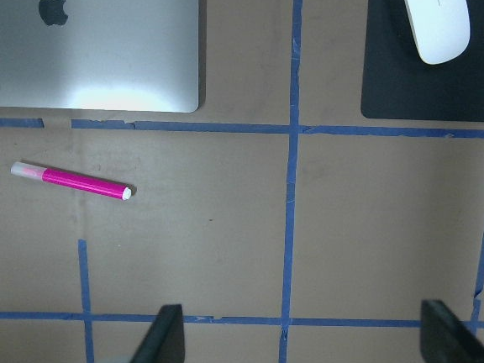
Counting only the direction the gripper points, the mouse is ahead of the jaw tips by 25.9 cm.
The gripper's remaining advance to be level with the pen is 28.2 cm.
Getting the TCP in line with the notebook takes 19.3 cm left and 15.3 cm up.
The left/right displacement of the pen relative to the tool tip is 23.6 cm left.
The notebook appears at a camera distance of 41.6 cm.
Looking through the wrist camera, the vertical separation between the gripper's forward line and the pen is 1.6 cm up.
